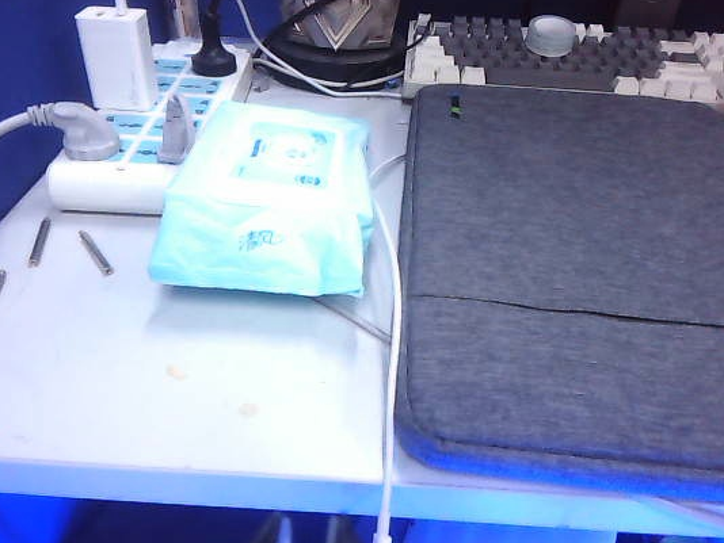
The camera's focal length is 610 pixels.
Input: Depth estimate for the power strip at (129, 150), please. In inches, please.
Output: about 16.9 in
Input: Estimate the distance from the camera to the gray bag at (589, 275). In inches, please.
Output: about 14.2 in
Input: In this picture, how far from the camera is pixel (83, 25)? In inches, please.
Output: about 17.4 in
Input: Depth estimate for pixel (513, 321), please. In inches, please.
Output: about 12.6 in
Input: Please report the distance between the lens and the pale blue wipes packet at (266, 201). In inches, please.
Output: about 13.8 in
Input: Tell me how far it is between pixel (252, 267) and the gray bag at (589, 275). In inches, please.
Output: about 7.7 in
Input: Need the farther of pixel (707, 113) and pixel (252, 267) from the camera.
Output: pixel (707, 113)
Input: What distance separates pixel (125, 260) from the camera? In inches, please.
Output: about 15.1 in
